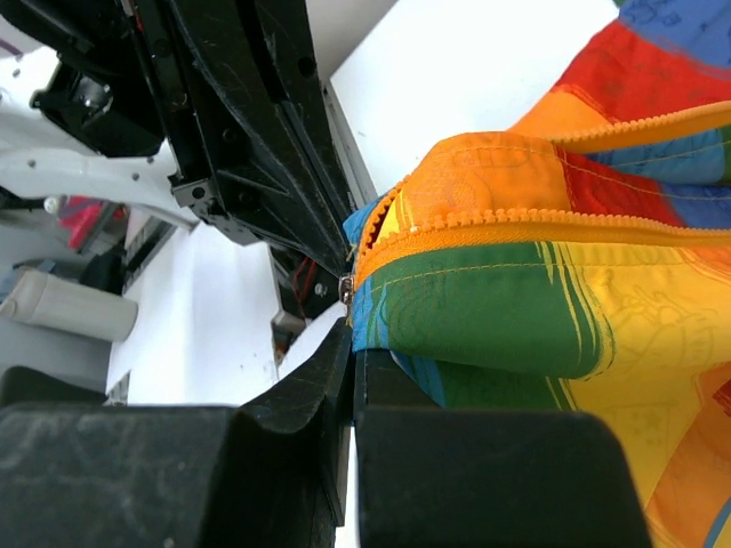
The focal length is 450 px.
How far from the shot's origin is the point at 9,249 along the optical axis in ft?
6.40

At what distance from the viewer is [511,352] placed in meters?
0.12

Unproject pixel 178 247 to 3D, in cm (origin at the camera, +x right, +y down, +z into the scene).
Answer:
(-34.8, -4.2, 79.0)

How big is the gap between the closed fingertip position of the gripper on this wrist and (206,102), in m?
0.11

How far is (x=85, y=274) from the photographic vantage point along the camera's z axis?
6.554ft

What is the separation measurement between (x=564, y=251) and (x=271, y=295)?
0.44m

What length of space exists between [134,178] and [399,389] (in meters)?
0.39

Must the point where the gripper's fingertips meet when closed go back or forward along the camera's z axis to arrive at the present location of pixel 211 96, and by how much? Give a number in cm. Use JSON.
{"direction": "forward", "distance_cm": 3.1}

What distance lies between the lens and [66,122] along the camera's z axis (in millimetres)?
287

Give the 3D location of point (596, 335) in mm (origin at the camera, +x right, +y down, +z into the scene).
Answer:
(60, 18, 122)

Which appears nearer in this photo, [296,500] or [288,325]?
[296,500]

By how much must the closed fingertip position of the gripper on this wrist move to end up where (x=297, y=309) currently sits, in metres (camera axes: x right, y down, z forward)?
(-0.077, 0.023, 0.331)

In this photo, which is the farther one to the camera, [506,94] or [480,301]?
[506,94]

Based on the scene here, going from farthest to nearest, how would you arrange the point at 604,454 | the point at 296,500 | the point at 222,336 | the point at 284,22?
the point at 222,336, the point at 284,22, the point at 296,500, the point at 604,454

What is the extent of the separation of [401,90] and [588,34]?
0.671 feet

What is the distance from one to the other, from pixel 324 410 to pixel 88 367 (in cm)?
252.5

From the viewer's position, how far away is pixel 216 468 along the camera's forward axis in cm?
3.1

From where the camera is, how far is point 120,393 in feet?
2.40

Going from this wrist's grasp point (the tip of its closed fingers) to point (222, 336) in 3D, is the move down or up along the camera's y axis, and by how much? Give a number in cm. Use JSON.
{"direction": "down", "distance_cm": 6.5}

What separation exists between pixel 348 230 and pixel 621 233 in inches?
3.58

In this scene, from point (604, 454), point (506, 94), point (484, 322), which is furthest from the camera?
point (506, 94)

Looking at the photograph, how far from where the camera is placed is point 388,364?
3.97 inches

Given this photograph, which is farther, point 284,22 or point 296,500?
point 284,22

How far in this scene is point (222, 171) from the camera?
0.20m

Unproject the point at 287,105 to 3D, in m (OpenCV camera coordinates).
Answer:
(-0.034, -0.064, 0.174)

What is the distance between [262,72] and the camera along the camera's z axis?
0.18 meters

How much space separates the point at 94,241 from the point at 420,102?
3.956 feet
